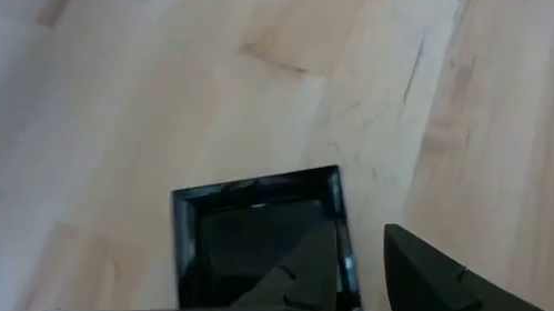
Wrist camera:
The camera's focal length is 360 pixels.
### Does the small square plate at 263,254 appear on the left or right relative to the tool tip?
I'm going with left.

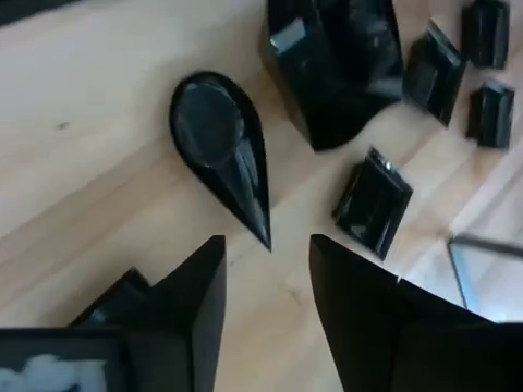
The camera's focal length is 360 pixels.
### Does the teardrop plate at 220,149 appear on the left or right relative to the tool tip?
I'm going with left.

